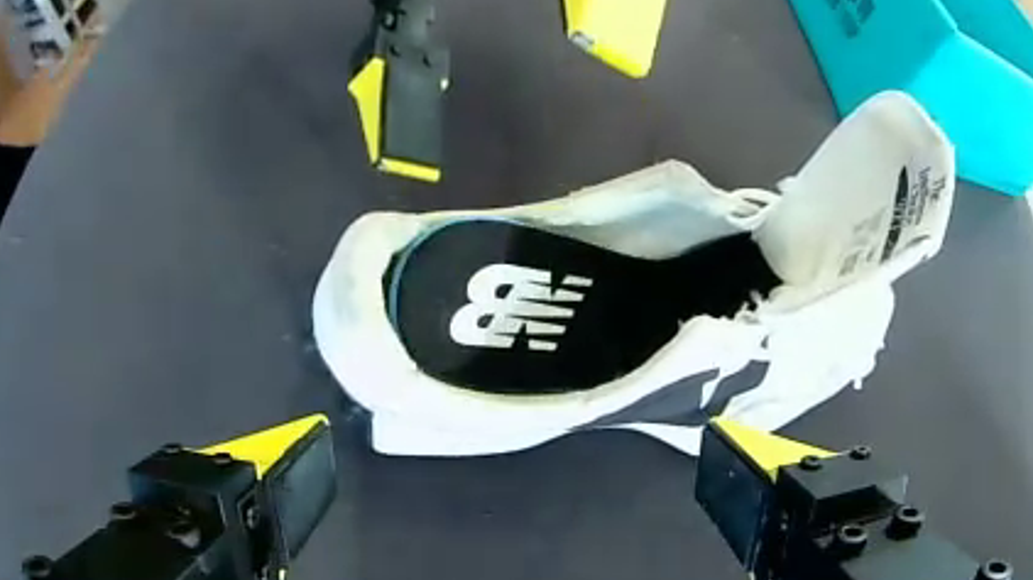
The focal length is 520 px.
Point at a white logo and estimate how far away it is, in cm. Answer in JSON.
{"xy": [515, 299], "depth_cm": 17.7}
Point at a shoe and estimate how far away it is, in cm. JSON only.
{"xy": [657, 299], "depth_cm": 19.7}
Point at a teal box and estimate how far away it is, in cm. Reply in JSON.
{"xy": [902, 11], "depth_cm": 27.9}
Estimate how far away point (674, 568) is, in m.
0.206
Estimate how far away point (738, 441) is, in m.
0.090
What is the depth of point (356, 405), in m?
0.227
